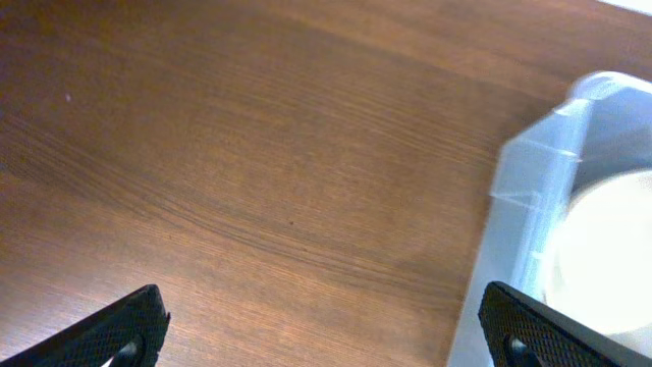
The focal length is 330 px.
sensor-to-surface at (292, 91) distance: 0.39 m
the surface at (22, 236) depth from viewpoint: 0.36 m
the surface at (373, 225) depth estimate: 0.37 m
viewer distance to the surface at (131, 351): 0.08 m
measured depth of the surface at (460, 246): 0.37 m
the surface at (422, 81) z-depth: 0.39 m
